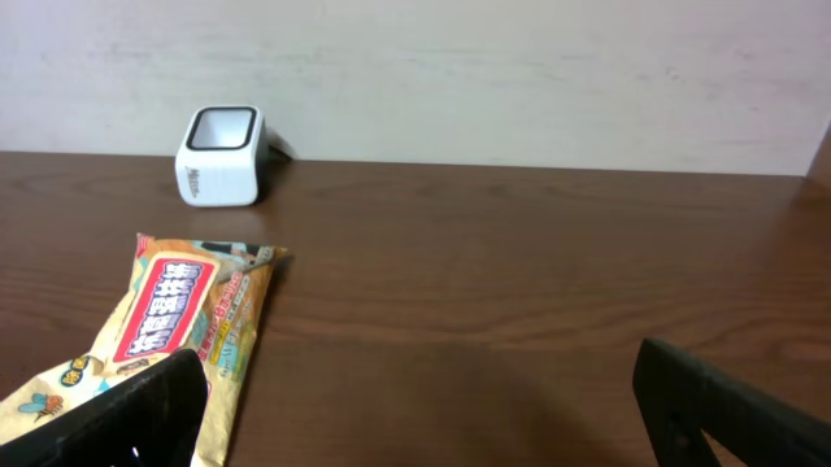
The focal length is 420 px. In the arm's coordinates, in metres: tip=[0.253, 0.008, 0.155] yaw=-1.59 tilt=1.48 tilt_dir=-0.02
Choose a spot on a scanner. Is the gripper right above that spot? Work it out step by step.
Scanner: pixel (221, 156)
Where the gripper would land: below the picture
Error right in the picture: about -0.212 m
Error up in the picture: about 0.376 m
Picture right, in the arm's axes = (cos(yaw), sin(yaw)) = (cos(-1.59), sin(-1.59)) = (-0.019, -1.000)
Picture up, in the arm's axes = (-sin(yaw), cos(yaw)) = (1.000, -0.019)
Move = error right * picture right + error up * picture up = -0.212 * (-0.019, -1.000) + 0.376 * (1.000, -0.019) = (0.380, 0.205) m
New position = tip + move = (0.253, 0.008) + (0.380, 0.205) = (0.633, 0.213) m
Length of the move = sqrt(0.380^2 + 0.205^2) = 0.432 m
Lined up (within 0.02 m)? 0.432 >= 0.02, so no
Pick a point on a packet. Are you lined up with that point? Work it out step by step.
Packet: pixel (183, 324)
Where the gripper would land: below the picture
Error right in the picture: about -0.145 m
Error up in the picture: about 0.135 m
Picture right, in the arm's axes = (cos(yaw), sin(yaw)) = (cos(-1.59), sin(-1.59)) = (-0.019, -1.000)
Picture up, in the arm's axes = (-sin(yaw), cos(yaw)) = (1.000, -0.019)
Move = error right * picture right + error up * picture up = -0.145 * (-0.019, -1.000) + 0.135 * (1.000, -0.019) = (0.138, 0.142) m
New position = tip + move = (0.253, 0.008) + (0.138, 0.142) = (0.391, 0.150) m
Length of the move = sqrt(0.138^2 + 0.142^2) = 0.198 m
Lined up (within 0.02 m)? 0.198 >= 0.02, so no
